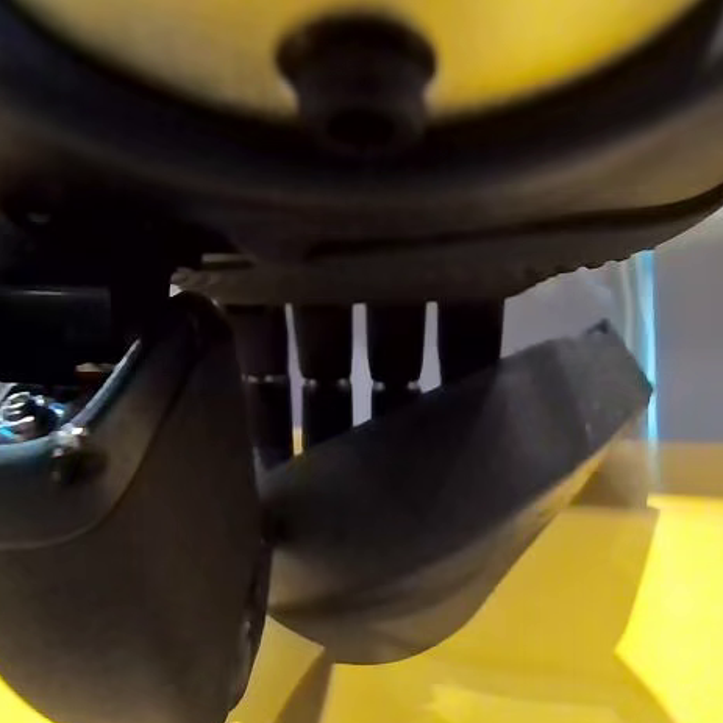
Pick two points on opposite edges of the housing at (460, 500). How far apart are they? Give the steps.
True size: about 3.6 cm
Opposite edges: (414, 403), (499, 580)
Apparent size = sqrt((499 - 414)^2 + (580 - 403)^2) = 196 px
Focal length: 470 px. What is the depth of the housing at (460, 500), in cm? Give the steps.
Distance = focal length * true size / apparent size = 470 * 3.6 / 196 = 8.6 cm
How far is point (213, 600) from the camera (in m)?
0.067
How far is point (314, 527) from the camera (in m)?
0.088
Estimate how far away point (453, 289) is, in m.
0.080
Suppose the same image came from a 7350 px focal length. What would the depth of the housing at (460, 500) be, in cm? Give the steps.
Distance = focal length * true size / apparent size = 7350 * 3.6 / 196 = 135.0 cm
